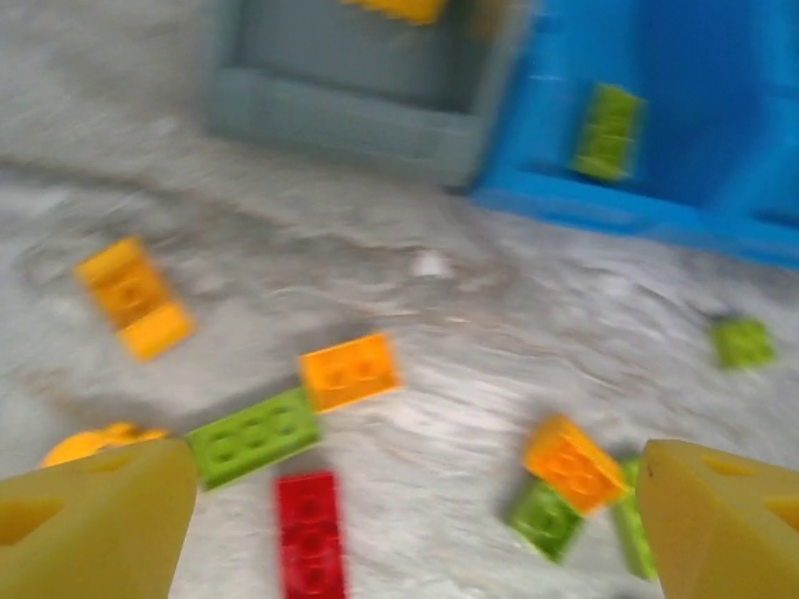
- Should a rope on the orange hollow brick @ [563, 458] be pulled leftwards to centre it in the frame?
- yes
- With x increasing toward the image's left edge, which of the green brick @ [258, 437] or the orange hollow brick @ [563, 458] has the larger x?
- the green brick
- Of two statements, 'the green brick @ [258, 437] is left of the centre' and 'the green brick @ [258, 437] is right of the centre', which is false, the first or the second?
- the second
